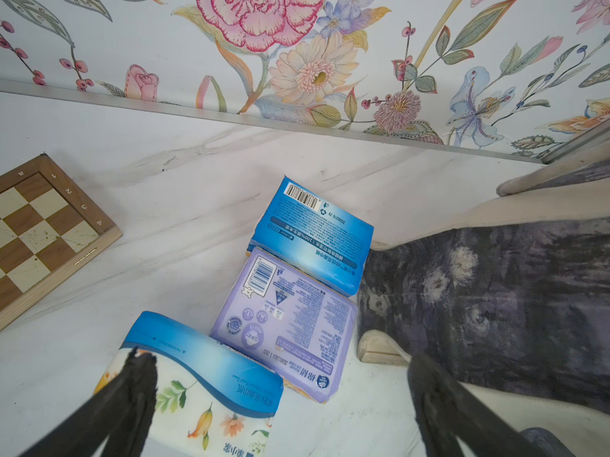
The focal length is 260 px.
> Distance between end-effector fingertips and the wooden chessboard at 11,238?
A: 17.9cm B: 31.6cm
B
